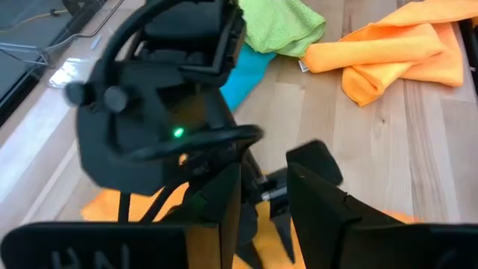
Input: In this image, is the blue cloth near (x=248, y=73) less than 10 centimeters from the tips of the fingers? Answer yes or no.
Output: No
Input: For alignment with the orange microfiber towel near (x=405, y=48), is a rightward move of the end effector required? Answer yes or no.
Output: Yes
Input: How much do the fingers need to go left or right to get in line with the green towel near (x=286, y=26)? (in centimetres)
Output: Just about 6 centimeters right.
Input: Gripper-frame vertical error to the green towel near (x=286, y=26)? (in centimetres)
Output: You'd move 9 centimeters up.
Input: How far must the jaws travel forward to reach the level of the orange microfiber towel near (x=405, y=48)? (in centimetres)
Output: Around 27 centimeters forward.
